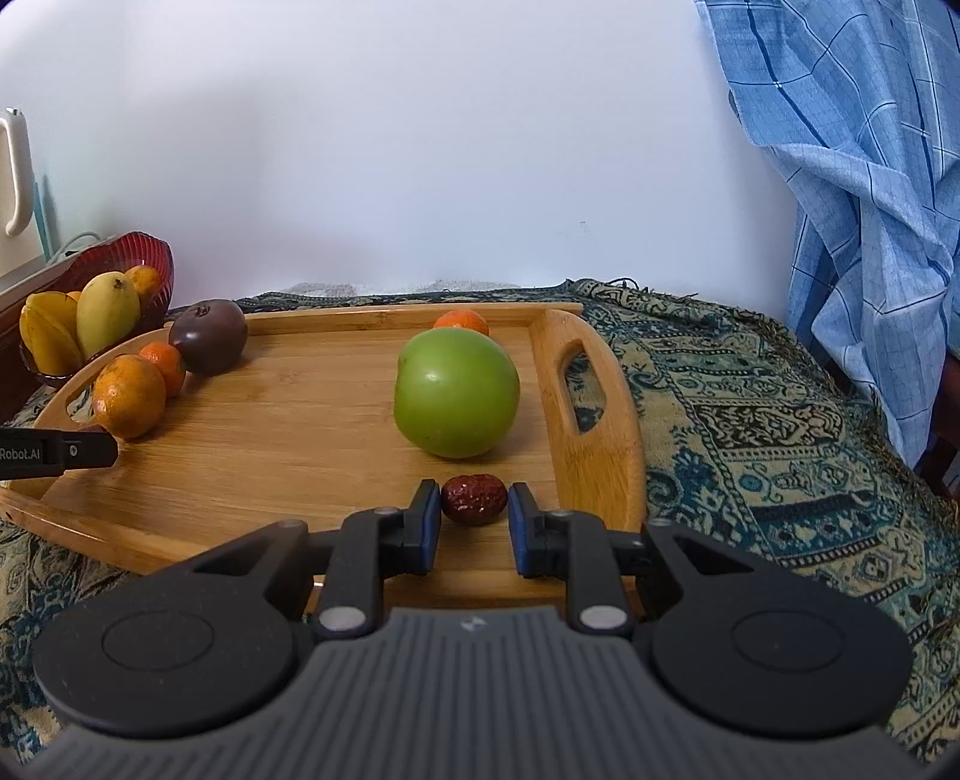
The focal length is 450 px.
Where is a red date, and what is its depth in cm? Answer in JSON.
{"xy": [474, 499], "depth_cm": 15.4}
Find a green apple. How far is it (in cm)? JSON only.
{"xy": [458, 383], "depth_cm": 17.9}
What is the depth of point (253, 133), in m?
0.459
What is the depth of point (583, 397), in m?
0.262
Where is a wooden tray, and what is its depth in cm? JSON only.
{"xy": [291, 434], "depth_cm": 22.8}
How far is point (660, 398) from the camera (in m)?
0.263
